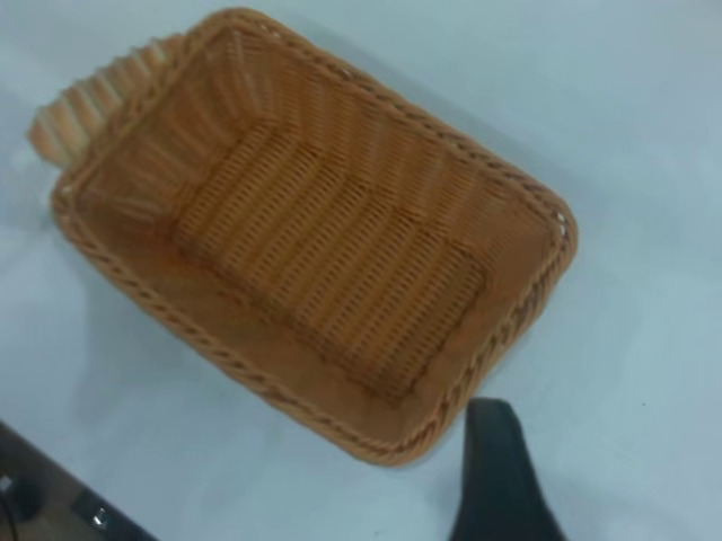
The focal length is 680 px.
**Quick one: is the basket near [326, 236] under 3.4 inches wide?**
No.

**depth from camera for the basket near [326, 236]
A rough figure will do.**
Approx. 20 inches.

